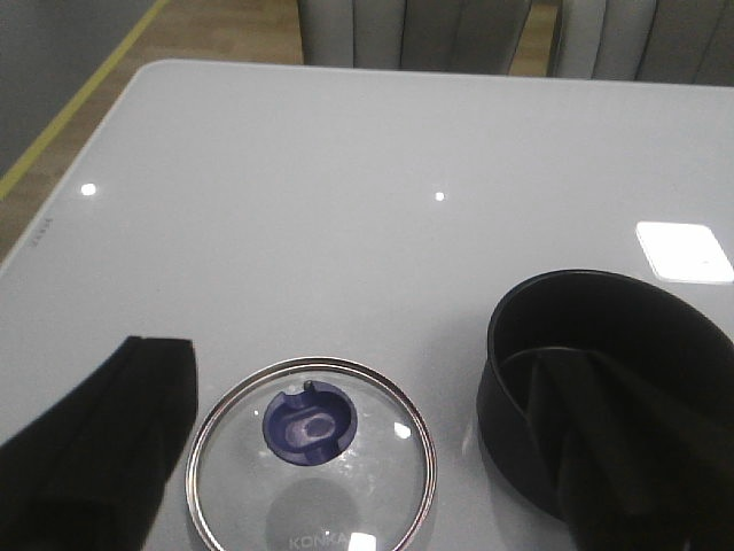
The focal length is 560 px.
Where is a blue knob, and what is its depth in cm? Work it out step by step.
Position in the image: (310, 425)
Opposite edges: (266, 442), (353, 406)
Size in the image = √((353 - 266)² + (442 - 406)²) = 94 px
Physical size ≈ 5.9 cm
Depth = focal length × physical size / size in the image = 560 × 5.9 / 94 = 35.1 cm
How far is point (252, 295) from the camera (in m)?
0.51
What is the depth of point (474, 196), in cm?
62.6
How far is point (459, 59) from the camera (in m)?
1.21
